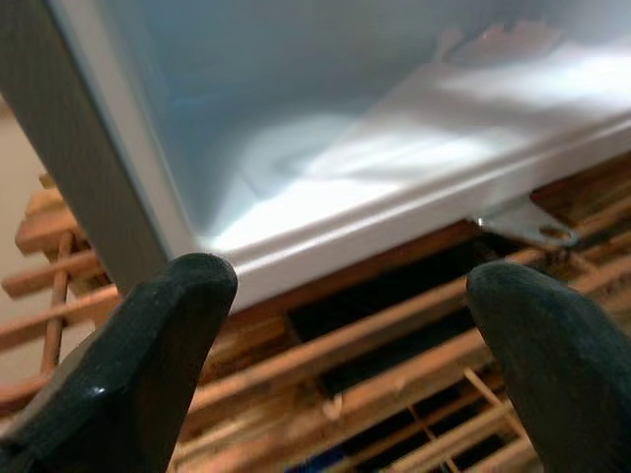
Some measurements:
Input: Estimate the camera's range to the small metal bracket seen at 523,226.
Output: 0.223 meters
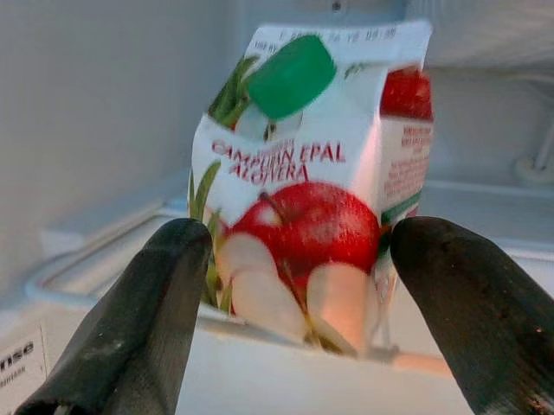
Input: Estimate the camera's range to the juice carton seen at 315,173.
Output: 0.095 meters
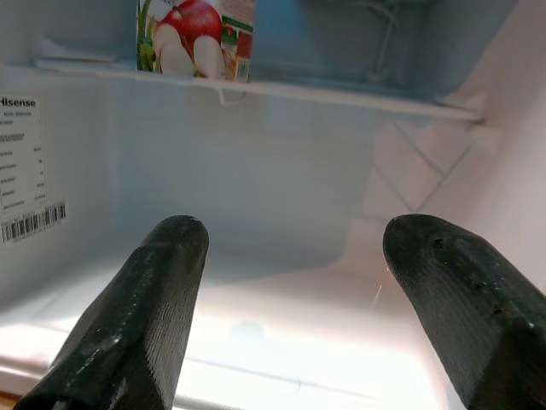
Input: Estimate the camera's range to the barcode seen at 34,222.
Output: 0.293 meters
